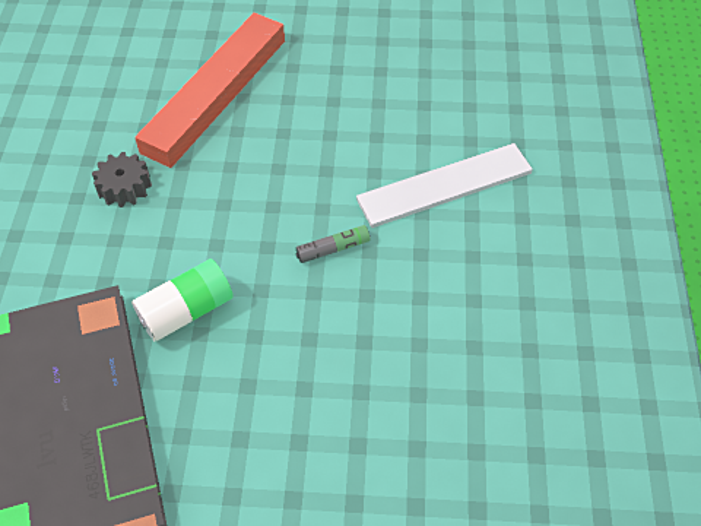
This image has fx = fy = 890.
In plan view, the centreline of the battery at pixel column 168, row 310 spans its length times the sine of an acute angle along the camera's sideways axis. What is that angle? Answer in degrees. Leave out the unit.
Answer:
56
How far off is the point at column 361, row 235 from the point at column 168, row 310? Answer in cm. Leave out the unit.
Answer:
12.2
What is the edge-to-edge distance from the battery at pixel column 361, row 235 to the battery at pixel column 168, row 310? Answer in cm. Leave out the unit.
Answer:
4.6
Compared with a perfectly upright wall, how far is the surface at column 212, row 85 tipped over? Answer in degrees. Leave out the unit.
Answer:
90
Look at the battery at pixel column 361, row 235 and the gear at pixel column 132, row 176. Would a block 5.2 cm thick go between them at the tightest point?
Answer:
yes
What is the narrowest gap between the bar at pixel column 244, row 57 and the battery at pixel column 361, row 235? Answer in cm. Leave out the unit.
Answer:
10.7
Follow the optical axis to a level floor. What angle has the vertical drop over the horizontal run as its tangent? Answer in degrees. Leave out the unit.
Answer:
56
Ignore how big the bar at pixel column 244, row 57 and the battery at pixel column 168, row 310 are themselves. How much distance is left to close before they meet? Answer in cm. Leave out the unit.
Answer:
9.0
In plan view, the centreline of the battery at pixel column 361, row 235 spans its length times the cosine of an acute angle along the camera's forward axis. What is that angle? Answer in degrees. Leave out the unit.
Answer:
69
